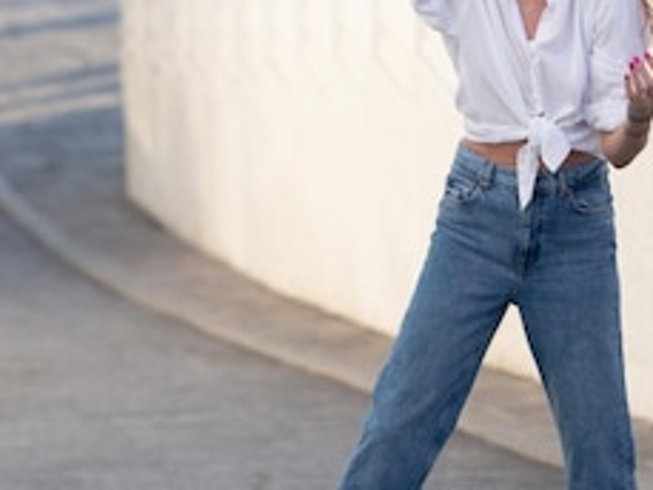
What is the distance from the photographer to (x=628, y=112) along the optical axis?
7.47 meters

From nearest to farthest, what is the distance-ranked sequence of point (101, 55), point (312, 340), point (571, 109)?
point (571, 109) < point (312, 340) < point (101, 55)

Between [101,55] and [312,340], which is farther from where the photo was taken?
[101,55]

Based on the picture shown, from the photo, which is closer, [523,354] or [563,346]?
[563,346]

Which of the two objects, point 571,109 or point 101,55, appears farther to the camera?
point 101,55

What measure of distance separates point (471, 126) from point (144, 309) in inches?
534

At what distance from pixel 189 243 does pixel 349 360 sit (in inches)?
265

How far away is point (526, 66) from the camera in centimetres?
773

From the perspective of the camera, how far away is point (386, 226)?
18711 mm

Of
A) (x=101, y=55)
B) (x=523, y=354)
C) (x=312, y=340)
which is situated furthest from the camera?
(x=101, y=55)

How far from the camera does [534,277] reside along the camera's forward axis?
25.6 feet

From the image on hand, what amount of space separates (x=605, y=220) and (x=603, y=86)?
32cm

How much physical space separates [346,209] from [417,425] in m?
11.9

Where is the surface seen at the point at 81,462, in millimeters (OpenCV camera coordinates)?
(-907, 807, 13630)

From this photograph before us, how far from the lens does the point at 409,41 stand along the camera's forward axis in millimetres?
17782

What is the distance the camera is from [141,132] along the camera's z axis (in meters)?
26.6

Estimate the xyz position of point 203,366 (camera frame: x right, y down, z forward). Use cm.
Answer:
(-60, 59, 1797)

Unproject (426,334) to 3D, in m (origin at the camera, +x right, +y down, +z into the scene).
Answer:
(0.21, 0.19, 7.82)

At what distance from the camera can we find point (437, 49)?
56.3 feet

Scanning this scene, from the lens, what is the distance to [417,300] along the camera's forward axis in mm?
7851

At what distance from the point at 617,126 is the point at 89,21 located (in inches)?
1098

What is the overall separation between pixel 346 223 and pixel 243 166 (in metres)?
3.16

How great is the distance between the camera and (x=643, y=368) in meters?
14.0
